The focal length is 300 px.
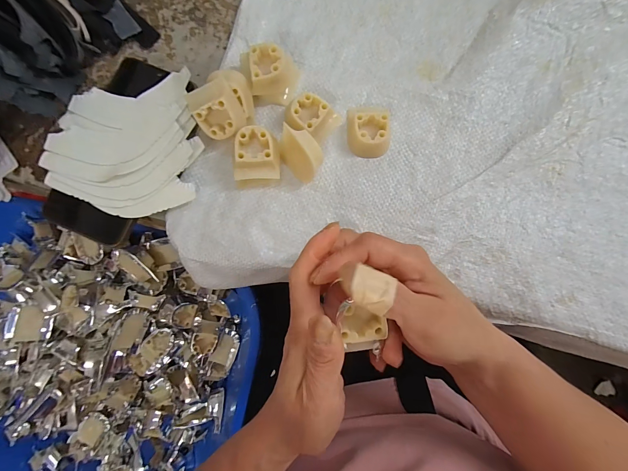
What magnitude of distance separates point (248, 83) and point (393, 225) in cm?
17.5

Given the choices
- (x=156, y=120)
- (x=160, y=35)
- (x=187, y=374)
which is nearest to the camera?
(x=156, y=120)

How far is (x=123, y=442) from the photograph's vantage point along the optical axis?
47.2cm

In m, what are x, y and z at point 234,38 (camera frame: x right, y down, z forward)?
(-0.075, -0.186, 0.282)

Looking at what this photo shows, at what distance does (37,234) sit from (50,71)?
0.205 metres

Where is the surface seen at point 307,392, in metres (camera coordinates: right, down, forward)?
(-0.003, 0.086, 0.162)

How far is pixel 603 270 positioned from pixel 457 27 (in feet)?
0.842

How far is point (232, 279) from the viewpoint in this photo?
0.280 m

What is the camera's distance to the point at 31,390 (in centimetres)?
37.3

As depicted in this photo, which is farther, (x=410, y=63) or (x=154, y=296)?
(x=154, y=296)

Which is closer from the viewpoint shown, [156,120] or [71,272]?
[156,120]

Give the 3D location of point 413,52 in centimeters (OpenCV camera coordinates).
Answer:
(9.5, -17.3, 28.3)

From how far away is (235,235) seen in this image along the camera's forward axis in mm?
259

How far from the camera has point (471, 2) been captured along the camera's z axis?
0.287 metres

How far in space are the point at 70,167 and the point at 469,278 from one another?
0.355 m

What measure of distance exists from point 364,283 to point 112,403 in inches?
16.35

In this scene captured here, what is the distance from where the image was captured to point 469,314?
174 millimetres

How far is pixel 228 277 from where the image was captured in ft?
0.907

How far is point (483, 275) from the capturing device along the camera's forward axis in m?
0.259

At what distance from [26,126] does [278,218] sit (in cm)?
25.5

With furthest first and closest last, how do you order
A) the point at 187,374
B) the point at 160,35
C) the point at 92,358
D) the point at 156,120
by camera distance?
the point at 187,374 → the point at 92,358 → the point at 160,35 → the point at 156,120

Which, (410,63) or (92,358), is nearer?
(410,63)

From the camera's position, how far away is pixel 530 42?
277 mm
